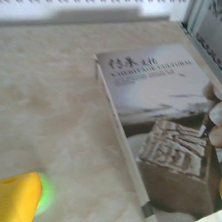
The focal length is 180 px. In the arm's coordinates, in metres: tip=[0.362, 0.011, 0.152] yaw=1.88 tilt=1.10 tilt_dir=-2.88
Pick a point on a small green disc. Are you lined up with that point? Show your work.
Small green disc: pixel (45, 194)
Spot straight below the gripper: (119, 218)
Error right in the picture ≈ -0.087 m
Error up in the picture ≈ 0.023 m
Picture right, in the arm's axes = (cos(yaw), sin(yaw)) = (cos(1.88), sin(1.88)) = (-0.304, 0.953)
Picture up, in the arm's axes = (-sin(yaw), cos(yaw)) = (-0.953, -0.304)
Move = error right * picture right + error up * picture up = -0.087 * (-0.304, 0.953) + 0.023 * (-0.953, -0.304) = (0.005, -0.090) m
Target = tip + move = (0.362, 0.011) + (0.005, -0.090) = (0.367, -0.079) m
Distance to move = sqrt(0.005^2 + (-0.090)^2) = 0.090 m
Lined up (within 0.02 m)? 0.090 >= 0.02, so no
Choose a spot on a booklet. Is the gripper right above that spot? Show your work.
Booklet: pixel (176, 129)
Spot straight below the gripper: (119, 218)
Error right in the picture ≈ 0.070 m
Error up in the picture ≈ 0.098 m
Picture right, in the arm's axes = (cos(yaw), sin(yaw)) = (cos(1.88), sin(1.88)) = (-0.304, 0.953)
Picture up, in the arm's axes = (-sin(yaw), cos(yaw)) = (-0.953, -0.304)
Move = error right * picture right + error up * picture up = 0.070 * (-0.304, 0.953) + 0.098 * (-0.953, -0.304) = (-0.115, 0.037) m
Target = tip + move = (0.362, 0.011) + (-0.115, 0.037) = (0.247, 0.048) m
Distance to move = sqrt((-0.115)^2 + 0.037^2) = 0.121 m
Lined up (within 0.02 m)? 0.121 >= 0.02, so no
